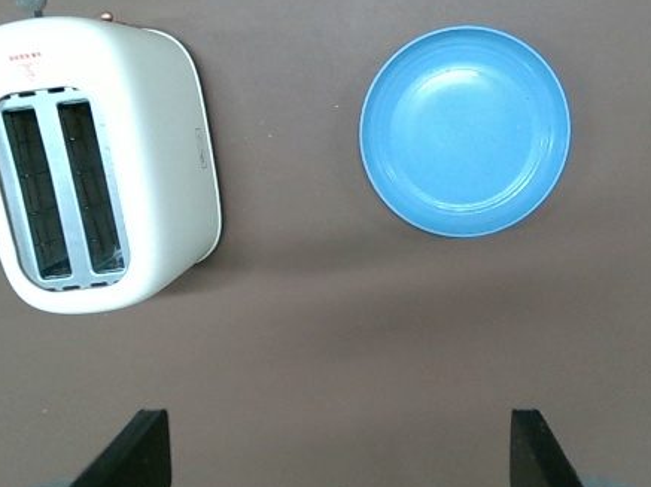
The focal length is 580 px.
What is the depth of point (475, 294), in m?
0.598
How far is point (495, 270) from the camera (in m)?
0.593
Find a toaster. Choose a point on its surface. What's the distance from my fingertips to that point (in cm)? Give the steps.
Where the fingertips would meet: at (342, 420), depth: about 16.4 cm
Toaster: at (91, 140), depth: about 43.8 cm
Ahead = object depth - fingertip depth = 43.8 - 16.4 = 27.4 cm
Right of the fingertips: about -20.9 cm
Down from the fingertips: about -10.9 cm
Total distance = sqrt(ahead^2 + right^2 + down^2) = sqrt(27.4^2 + (-20.9)^2 + (-10.9)^2) = 36.1 cm
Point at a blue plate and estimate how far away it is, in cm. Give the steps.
Pixel: (465, 115)
Opposite edges: (465, 27), (465, 236)
Size in the image = 236 - 27 = 209 px
True size: about 19.8 cm
Distance = focal length * true size / size in the image = 580 * 19.8 / 209 = 54.9 cm
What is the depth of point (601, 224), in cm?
58.1
